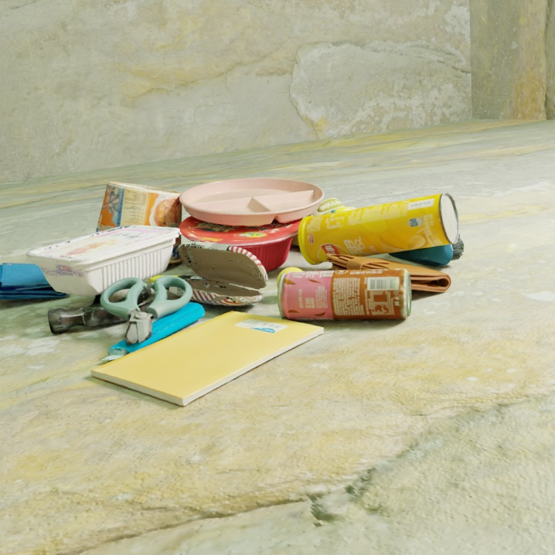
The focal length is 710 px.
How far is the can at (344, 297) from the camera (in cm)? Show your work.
Edges: (278, 294), (411, 294)
Real size across the view ~ 15.3 cm
Size in pixels = 411 - 278 = 133 px
Depth = focal length * real size / size in pixels = 710 * 15.3 / 133 = 81.7 cm
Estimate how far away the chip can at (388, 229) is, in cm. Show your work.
Edges: (298, 233), (457, 224)
Real size across the view ~ 21.9 cm
Size in pixels = sqrt((457 - 298)**2 + (233 - 224)**2) = 159 px
Depth = focal length * real size / size in pixels = 710 * 21.9 / 159 = 97.8 cm
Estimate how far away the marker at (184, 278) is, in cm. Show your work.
Edges: (149, 282), (211, 279)
Real size across the view ~ 9.1 cm
Size in pixels = sqrt((211 - 149)**2 + (282 - 279)**2) = 62 px
Depth = focal length * real size / size in pixels = 710 * 9.1 / 62 = 104.2 cm
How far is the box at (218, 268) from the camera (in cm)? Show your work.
Edges: (180, 276), (267, 276)
Real size across the view ~ 11.4 cm
Size in pixels = 267 - 180 = 87 px
Depth = focal length * real size / size in pixels = 710 * 11.4 / 87 = 93.0 cm
